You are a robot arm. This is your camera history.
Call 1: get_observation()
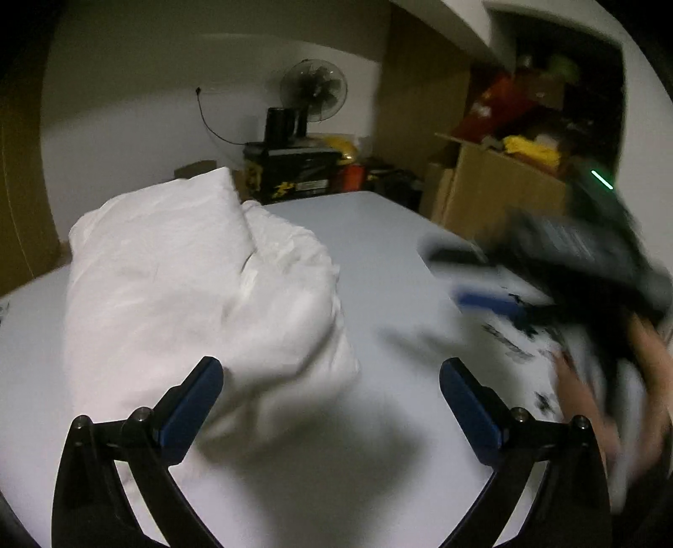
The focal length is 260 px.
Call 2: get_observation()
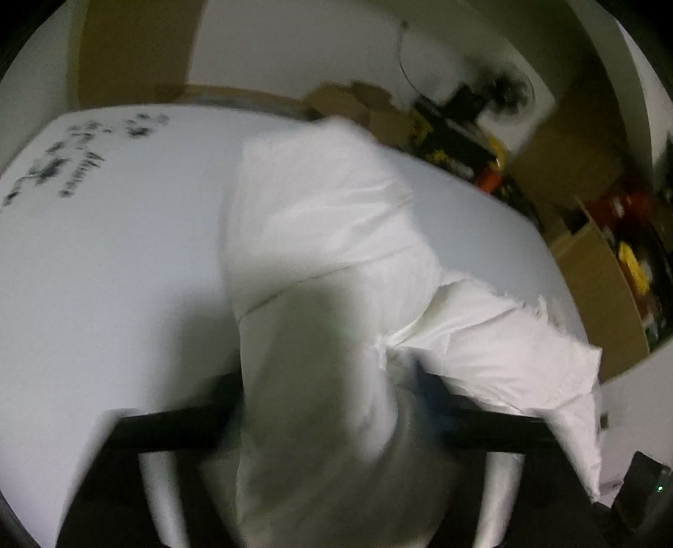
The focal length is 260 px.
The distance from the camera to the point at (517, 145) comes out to 154.8 centimeters.
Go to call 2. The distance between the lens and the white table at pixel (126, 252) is 19.3 centimeters.
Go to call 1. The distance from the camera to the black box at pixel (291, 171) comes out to 138.0 centimeters.
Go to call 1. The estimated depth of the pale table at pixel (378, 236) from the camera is 51.4 centimeters.
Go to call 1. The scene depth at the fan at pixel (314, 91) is 123.3 centimeters.
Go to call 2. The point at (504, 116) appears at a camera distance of 108.9 centimeters.
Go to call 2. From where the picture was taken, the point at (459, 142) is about 118.1 centimeters away.
